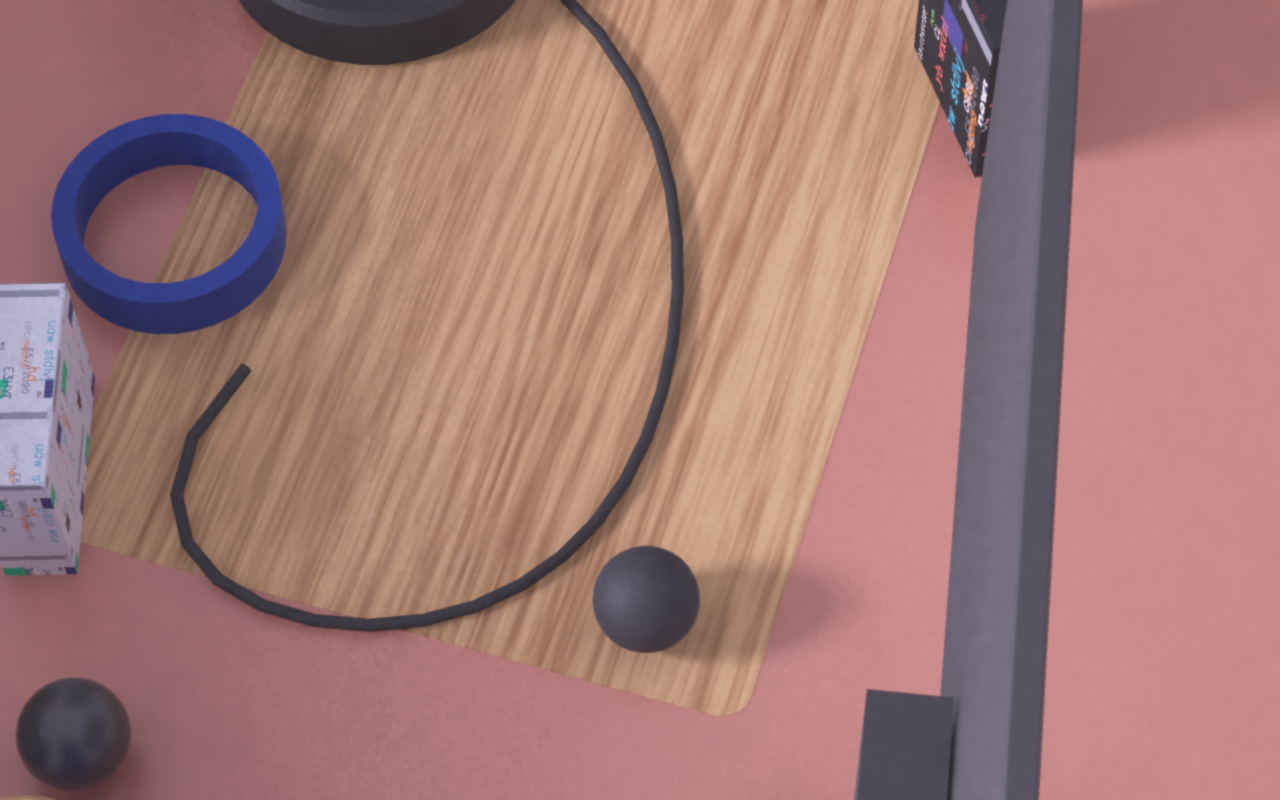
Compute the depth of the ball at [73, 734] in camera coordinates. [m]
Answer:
1.15 m.
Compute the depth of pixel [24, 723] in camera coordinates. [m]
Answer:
1.16 m.
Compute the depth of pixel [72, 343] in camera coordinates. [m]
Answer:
1.23 m.
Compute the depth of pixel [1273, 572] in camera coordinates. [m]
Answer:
1.23 m.
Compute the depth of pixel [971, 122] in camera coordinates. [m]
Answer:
1.30 m.
